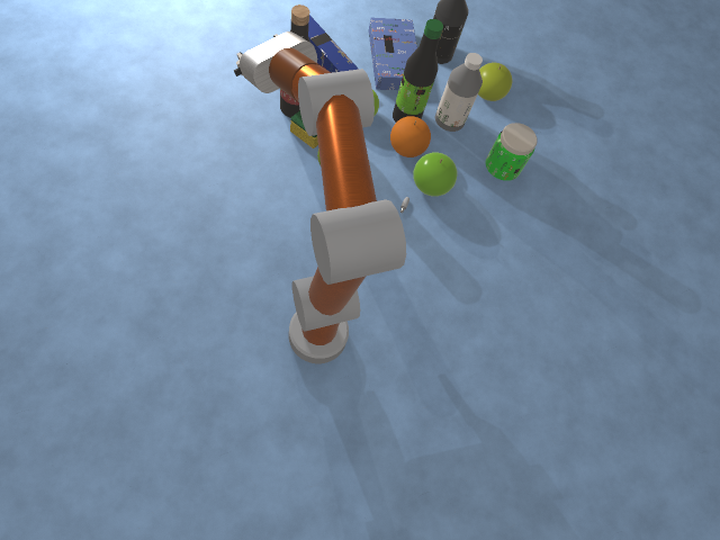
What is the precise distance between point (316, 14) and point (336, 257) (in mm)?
928

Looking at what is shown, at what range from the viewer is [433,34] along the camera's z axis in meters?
1.007

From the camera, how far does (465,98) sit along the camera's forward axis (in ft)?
3.693

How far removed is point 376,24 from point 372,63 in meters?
0.087

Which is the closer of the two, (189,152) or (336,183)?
(336,183)

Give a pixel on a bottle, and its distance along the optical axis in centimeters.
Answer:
[459,93], 111.9 centimeters

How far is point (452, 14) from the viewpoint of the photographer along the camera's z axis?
1.184 meters

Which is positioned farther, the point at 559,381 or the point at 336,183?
the point at 559,381

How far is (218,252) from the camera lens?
101.8 centimetres

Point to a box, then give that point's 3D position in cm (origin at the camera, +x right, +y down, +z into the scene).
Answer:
[390,50], at (6.5, -46.1, 124.0)

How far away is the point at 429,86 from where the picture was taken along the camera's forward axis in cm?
110.2

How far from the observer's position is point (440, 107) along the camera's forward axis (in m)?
1.184

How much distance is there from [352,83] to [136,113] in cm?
58.0

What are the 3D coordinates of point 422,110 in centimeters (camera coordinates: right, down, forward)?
(12.3, -31.4, 116.7)

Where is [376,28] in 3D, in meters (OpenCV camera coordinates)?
(0.035, -0.514, 1.263)

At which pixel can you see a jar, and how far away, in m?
(511, 151), 1.096 m

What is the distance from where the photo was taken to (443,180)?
1.074 m

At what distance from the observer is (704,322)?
3.576ft

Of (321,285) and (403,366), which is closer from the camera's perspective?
(321,285)

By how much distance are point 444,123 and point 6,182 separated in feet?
2.671
